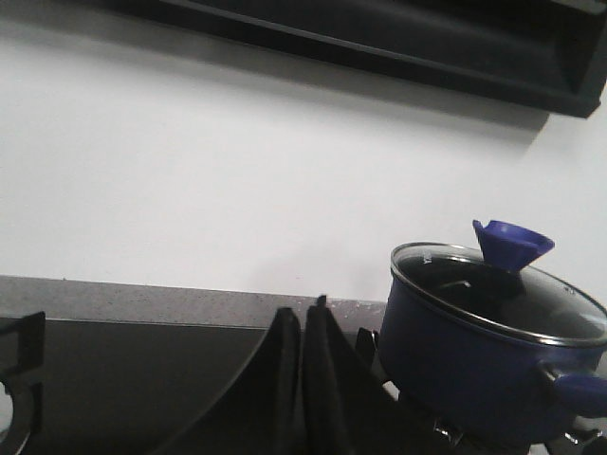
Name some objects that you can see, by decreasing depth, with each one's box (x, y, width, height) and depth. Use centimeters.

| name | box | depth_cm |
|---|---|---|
| black range hood | [110, 0, 497, 118] | 56.8 |
| blue pot with lid | [379, 221, 228, 225] | 30.1 |

